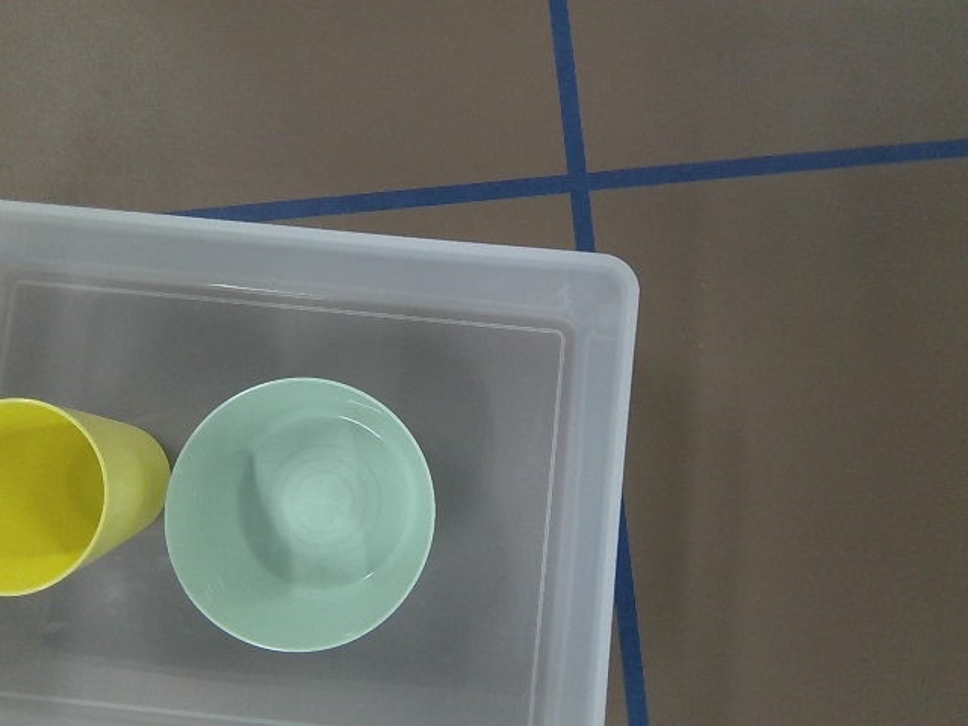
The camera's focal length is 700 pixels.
the pale mint-green bowl at (301, 516) width across: 12 cm
camera range to the pale mint-green bowl at (301, 516): 36 cm
the yellow cup at (59, 492) vs the frosted white box at (605, 454) nearer: the frosted white box
